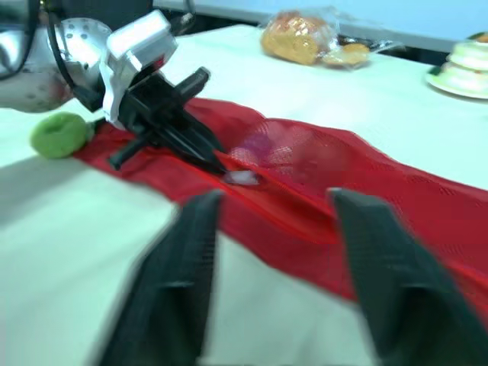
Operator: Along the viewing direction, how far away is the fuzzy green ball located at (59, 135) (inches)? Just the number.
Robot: 11.7
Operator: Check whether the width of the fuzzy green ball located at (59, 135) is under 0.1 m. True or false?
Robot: True.
